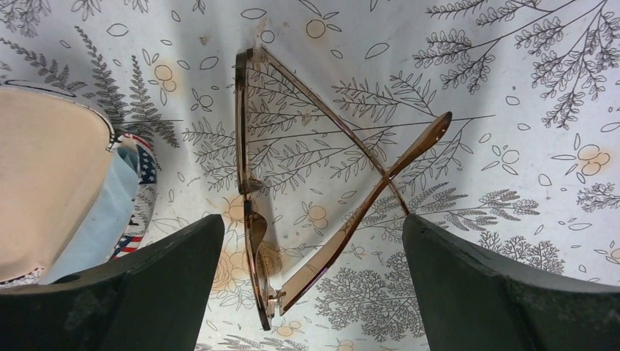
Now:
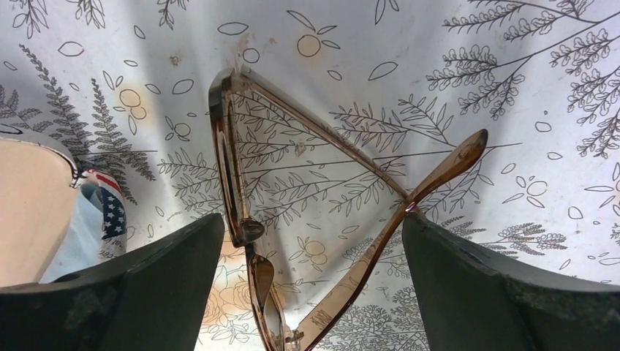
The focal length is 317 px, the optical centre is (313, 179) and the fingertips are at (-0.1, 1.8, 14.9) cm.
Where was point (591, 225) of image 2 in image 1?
[559, 192]
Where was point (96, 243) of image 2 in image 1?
[128, 198]
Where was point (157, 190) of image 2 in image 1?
[180, 157]
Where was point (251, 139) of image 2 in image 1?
[264, 110]
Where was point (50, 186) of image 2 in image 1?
[89, 150]
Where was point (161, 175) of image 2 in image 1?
[184, 143]
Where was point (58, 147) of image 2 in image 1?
[102, 112]
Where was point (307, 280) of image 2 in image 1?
[309, 244]
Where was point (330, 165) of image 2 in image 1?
[332, 134]
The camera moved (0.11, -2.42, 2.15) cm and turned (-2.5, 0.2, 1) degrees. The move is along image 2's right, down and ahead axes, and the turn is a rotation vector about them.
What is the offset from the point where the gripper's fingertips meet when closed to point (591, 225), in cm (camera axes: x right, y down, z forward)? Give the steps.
Same point in image 1: (559, 192)
Lens distortion: small
Without the rotation = (559, 192) rotated by (2.5, -0.2, -1) degrees = (557, 174)
Parallax in y = 174 - 225 = -51 px
Pixels from centre = 174 - 179 = -5 px
Depth = (focal length * move down - pixels from centre * move ahead) / parallax = (317 * (-2.42) - (-5) * 2.15) / (-51) = (-767.14 - (-10.75)) / (-51) = -756.39 / (-51) = 14.8 cm
Right of the camera ~ 13.2 cm
Down from the camera ~ 2.2 cm
Offset = (right, down, depth) - fingertips = (13.2, 2.2, 14.8) - (-0.1, 1.8, 14.9) = (13.3, 0.4, -0.1) cm
Is that point where the fingertips would close? no
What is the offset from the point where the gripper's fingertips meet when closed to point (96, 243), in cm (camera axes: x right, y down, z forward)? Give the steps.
Same point in image 1: (128, 198)
Lens distortion: small
Without the rotation = (128, 198) rotated by (2.5, -0.2, -1) degrees = (127, 187)
Parallax in y = 187 - 243 = -56 px
Pixels from centre = 187 - 179 = 8 px
Depth = (focal length * move down - pixels from centre * move ahead) / parallax = (317 * (-2.42) - 8 * 2.15) / (-56) = (-767.14 - 17.2) / (-56) = -784.34 / (-56) = 14.0 cm
Right of the camera = (x - centre x) * depth / focal length = (96 - 313) * 14.0 / 317 = -9.6 cm
Down from the camera = (y - centre y) * depth / focal length = (243 - 179) * 14.0 / 317 = 2.8 cm
Offset = (right, down, depth) - fingertips = (-9.6, 2.8, 14.0) - (-0.1, 1.8, 14.9) = (-9.5, 1.0, -0.9) cm
Is that point where the fingertips would close? no
